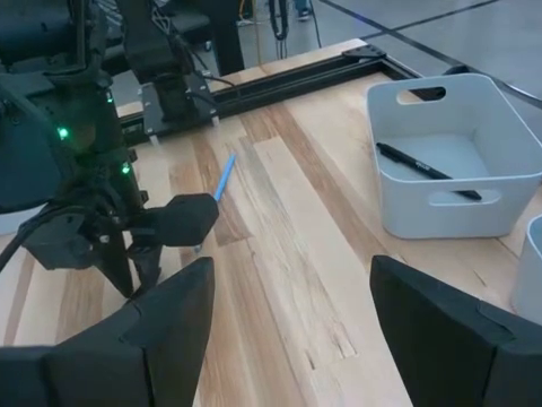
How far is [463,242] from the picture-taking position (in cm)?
35.9

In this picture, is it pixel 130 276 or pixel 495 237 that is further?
pixel 495 237

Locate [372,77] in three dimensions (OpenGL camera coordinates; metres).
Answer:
(0.175, 0.219, -0.643)

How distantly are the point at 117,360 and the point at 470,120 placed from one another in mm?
496

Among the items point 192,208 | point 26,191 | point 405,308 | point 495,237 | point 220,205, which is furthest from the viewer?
point 220,205

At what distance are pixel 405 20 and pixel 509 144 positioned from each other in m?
3.267

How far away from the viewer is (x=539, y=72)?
7.248ft

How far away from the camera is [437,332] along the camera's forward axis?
0.074m

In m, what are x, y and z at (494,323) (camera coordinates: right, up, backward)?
(0.039, -0.021, -0.065)

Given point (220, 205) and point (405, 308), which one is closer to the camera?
point (405, 308)

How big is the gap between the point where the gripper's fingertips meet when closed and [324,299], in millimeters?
240

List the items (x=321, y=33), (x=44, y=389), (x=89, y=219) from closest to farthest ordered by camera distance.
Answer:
(x=44, y=389), (x=89, y=219), (x=321, y=33)

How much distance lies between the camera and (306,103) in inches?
23.97

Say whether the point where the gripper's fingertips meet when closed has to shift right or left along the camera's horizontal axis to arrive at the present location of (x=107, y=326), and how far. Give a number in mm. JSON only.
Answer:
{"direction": "left", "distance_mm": 35}

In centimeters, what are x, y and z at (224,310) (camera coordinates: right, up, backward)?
(-4.5, -10.1, -34.3)

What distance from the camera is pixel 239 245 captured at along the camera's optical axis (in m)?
0.400

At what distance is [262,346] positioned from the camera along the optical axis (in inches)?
12.24

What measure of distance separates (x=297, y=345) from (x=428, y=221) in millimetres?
166

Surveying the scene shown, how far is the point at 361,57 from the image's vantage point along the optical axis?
0.665m

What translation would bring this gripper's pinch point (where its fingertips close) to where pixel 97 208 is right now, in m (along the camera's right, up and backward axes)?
(-0.134, 0.015, -0.155)

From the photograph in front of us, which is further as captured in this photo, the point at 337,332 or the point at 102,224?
the point at 337,332

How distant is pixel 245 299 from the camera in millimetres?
349

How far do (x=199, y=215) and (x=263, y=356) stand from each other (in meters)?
0.129

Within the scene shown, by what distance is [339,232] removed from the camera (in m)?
0.393

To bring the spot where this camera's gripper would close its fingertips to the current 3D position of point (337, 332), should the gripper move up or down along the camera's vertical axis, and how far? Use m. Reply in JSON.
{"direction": "down", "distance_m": 0.090}

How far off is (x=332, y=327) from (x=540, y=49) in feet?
9.520

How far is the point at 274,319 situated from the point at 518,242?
239 mm
